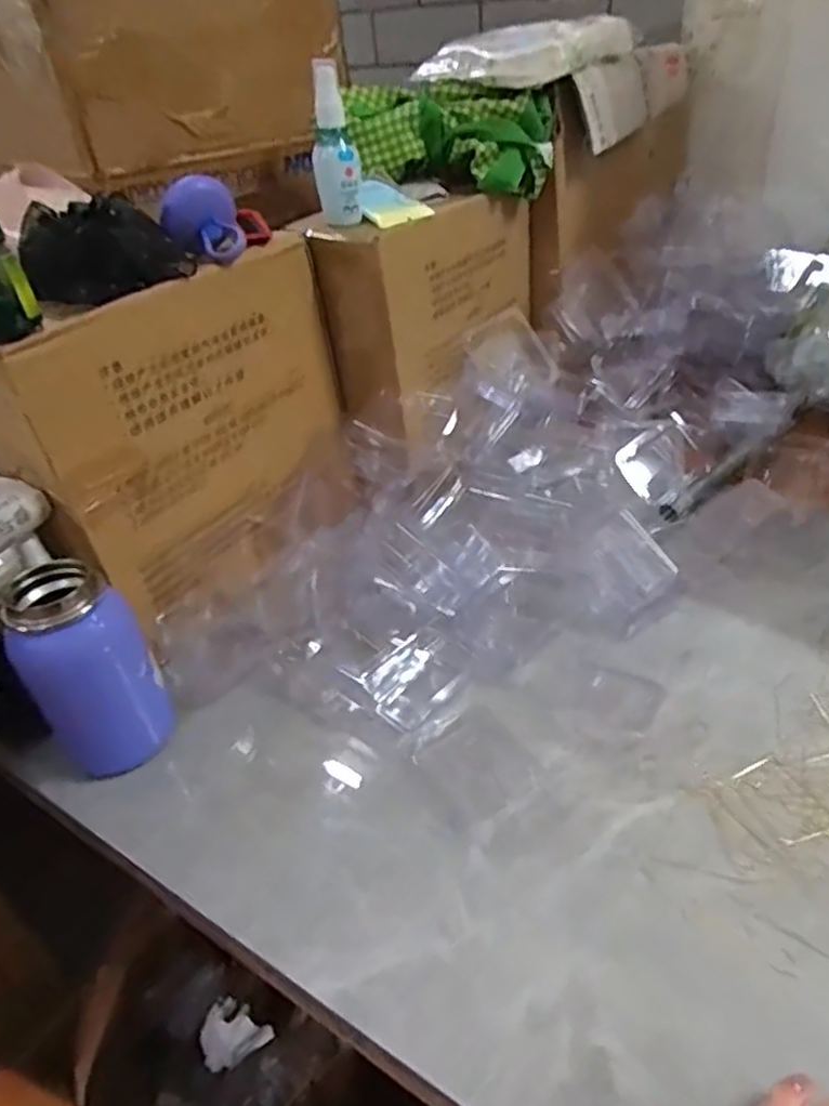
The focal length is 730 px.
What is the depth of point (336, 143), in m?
0.598
